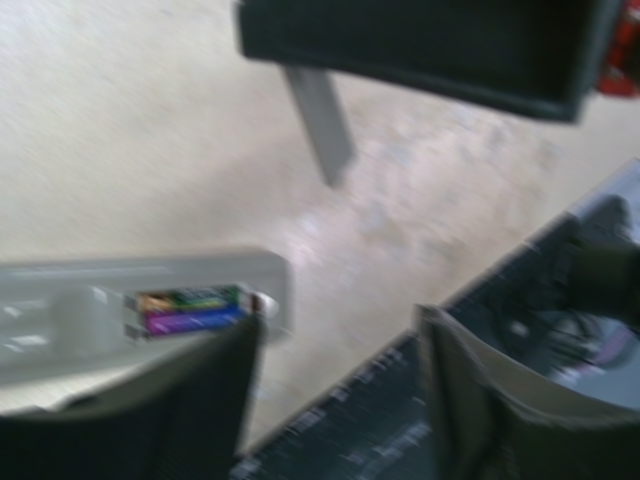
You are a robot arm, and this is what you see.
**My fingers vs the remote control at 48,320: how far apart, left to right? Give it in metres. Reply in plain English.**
0.12 meters to the left or so.

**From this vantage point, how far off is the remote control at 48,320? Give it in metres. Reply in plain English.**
It's 0.17 meters away.

